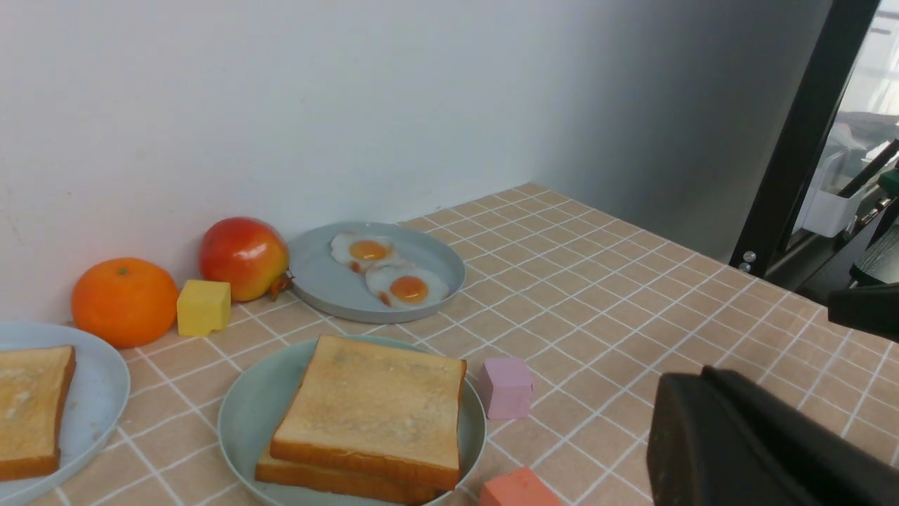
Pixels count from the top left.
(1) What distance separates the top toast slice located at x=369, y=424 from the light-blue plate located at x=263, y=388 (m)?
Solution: 0.119
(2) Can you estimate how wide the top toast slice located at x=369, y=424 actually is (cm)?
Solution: 11.6
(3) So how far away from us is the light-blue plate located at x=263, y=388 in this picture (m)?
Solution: 0.505
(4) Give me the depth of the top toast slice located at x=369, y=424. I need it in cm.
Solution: 43.2
